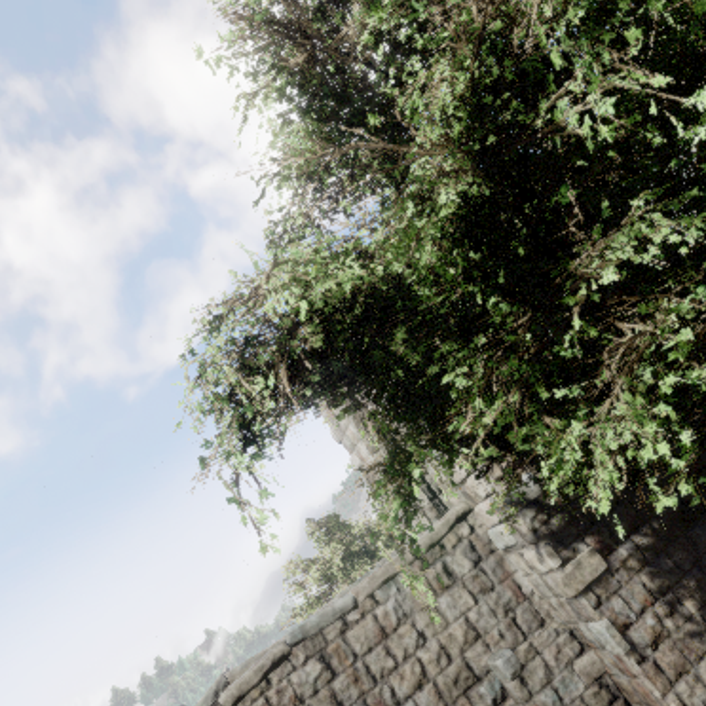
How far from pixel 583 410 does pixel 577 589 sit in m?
5.82

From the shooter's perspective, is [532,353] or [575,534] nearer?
[532,353]

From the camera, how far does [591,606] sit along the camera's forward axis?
29.6 feet

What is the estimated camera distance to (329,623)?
959 centimetres

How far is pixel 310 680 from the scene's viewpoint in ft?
30.4

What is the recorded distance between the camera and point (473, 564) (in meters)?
10.3

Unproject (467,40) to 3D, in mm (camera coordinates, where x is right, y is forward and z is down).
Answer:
(652, 3500, -1812)

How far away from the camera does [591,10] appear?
311 centimetres

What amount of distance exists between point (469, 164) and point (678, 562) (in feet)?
26.4

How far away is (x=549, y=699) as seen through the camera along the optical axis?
9294 millimetres

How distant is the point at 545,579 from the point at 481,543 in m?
1.15

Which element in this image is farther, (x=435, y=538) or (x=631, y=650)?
(x=435, y=538)

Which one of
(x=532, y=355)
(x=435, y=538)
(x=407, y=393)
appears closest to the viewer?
(x=532, y=355)

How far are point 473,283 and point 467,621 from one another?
712 centimetres

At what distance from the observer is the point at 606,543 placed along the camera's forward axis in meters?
9.41

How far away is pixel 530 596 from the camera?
33.5 feet

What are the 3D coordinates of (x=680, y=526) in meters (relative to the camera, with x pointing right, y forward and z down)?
(4.84, 9.67, 2.57)

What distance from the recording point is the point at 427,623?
983 cm

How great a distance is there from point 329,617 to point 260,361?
632cm

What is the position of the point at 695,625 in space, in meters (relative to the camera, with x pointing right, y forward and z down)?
(4.73, 9.11, 3.78)

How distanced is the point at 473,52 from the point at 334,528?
19.2 m

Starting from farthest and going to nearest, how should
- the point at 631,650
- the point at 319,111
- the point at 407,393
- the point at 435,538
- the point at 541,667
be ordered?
the point at 435,538
the point at 541,667
the point at 631,650
the point at 407,393
the point at 319,111
